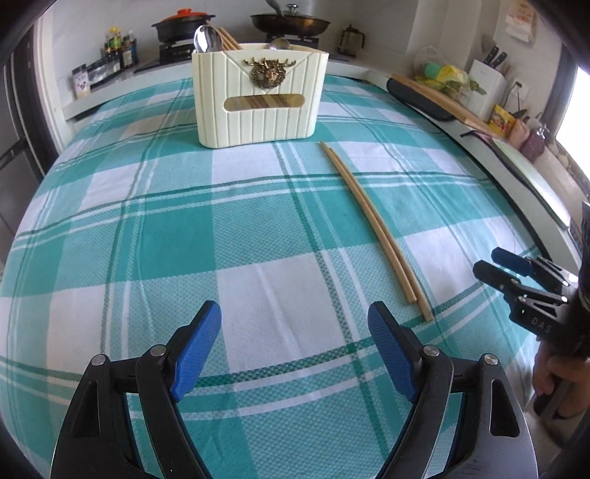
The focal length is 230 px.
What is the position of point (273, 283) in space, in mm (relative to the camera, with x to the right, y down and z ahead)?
(-14, 28, 157)

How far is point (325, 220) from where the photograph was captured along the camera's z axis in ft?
0.66

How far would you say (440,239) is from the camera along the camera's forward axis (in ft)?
0.67

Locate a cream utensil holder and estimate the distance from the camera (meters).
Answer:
(258,98), 0.216 meters

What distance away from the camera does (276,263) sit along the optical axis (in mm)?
168

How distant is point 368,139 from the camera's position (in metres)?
0.31

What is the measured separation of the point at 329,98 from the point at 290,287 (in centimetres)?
44.0

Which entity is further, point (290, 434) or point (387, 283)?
point (387, 283)

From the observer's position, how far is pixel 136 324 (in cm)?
12.4

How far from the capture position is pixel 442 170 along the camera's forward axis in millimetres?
300

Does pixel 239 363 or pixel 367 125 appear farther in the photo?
pixel 367 125

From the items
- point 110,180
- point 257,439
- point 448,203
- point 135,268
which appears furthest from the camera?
point 448,203

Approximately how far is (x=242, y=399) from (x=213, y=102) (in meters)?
0.27

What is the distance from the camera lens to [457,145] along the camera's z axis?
395 millimetres

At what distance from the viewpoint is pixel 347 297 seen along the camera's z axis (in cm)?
15.5

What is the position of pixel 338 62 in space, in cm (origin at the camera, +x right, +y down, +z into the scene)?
(14.9, -59.4, 55.7)

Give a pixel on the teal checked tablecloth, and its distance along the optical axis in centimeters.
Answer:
(184, 240), 17.0 centimeters

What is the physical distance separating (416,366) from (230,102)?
272 millimetres

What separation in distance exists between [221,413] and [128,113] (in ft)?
1.78
